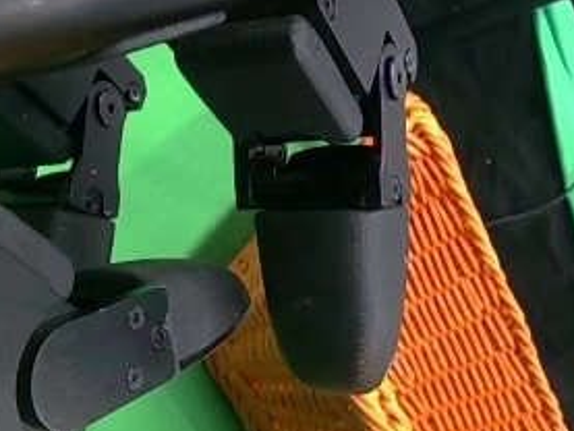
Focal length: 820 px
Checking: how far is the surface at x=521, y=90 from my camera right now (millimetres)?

886

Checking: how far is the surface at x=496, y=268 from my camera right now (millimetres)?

463

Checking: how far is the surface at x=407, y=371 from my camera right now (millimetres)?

467

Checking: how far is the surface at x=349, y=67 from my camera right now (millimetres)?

121

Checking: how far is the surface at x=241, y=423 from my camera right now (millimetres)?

352

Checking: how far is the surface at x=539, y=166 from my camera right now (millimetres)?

917

